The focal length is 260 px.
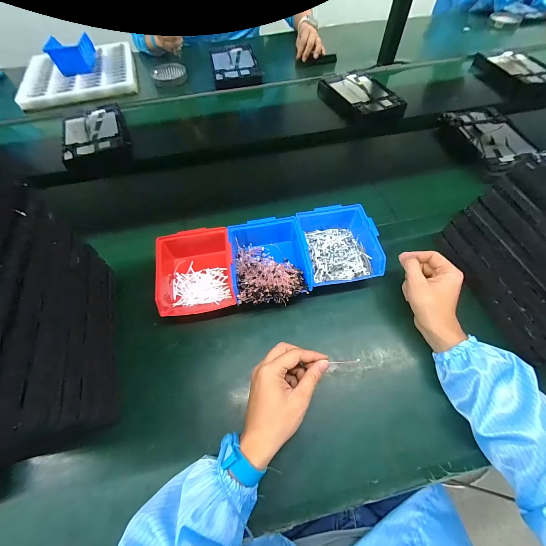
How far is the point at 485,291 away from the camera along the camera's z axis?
1.362ft

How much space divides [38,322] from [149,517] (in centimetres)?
22.8

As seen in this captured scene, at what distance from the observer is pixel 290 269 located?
42.1cm

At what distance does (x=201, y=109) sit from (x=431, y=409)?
1145mm

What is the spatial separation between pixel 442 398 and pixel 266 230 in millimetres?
367

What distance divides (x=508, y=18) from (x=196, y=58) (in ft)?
4.103

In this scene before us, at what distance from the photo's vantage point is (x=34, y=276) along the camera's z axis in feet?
0.820

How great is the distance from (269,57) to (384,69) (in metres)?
0.470

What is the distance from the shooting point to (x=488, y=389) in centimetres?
30.9

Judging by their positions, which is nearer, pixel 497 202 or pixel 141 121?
pixel 497 202

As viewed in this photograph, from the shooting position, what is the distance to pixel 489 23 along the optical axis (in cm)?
107.0

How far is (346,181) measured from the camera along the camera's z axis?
35.56 inches

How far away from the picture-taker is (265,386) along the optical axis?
29.8cm

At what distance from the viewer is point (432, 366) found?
0.370 m

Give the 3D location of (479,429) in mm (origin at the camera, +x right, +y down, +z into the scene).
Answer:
(250, 190, 309)

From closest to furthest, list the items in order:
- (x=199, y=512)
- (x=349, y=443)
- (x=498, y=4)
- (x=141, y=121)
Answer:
(x=199, y=512), (x=349, y=443), (x=141, y=121), (x=498, y=4)

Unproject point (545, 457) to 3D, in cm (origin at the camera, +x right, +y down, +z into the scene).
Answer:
(28.5, 19.3, 26.7)

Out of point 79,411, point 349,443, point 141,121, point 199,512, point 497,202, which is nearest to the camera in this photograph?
point 199,512

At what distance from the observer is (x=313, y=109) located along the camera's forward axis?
1.023 metres

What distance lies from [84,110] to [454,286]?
3.224 feet

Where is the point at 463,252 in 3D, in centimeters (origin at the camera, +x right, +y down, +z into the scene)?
(32.8, -3.6, 44.0)

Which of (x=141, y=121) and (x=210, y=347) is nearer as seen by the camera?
(x=210, y=347)
